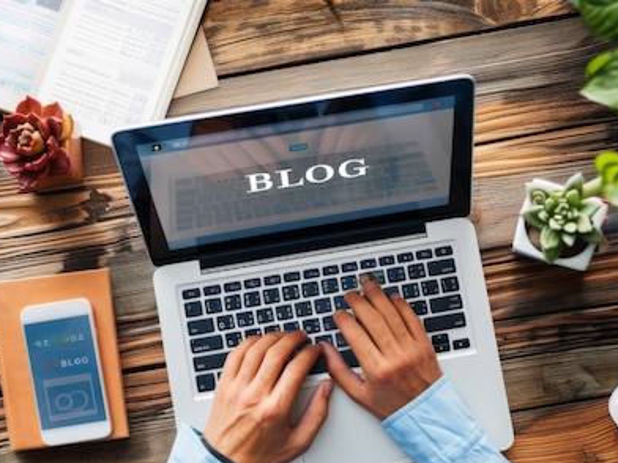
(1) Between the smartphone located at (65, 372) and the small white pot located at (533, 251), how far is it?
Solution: They're about 442 millimetres apart.
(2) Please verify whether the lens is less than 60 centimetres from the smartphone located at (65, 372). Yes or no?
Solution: No
